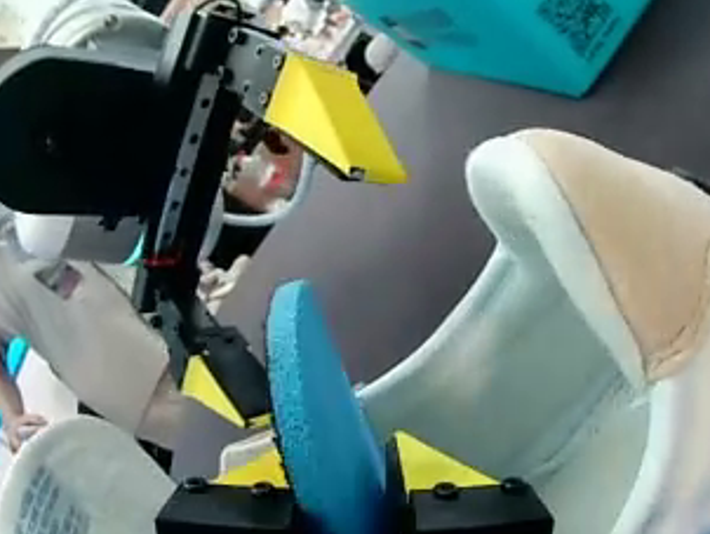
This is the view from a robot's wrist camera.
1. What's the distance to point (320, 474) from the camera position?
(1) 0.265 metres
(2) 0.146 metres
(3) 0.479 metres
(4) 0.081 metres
(4) 0.081 metres
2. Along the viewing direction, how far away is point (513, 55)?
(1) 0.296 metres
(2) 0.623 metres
(1) 0.296 metres
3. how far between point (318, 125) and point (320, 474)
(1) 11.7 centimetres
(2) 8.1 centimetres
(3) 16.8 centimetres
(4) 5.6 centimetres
(2) 8.1 centimetres
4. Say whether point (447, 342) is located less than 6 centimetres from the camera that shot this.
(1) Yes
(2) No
(2) No
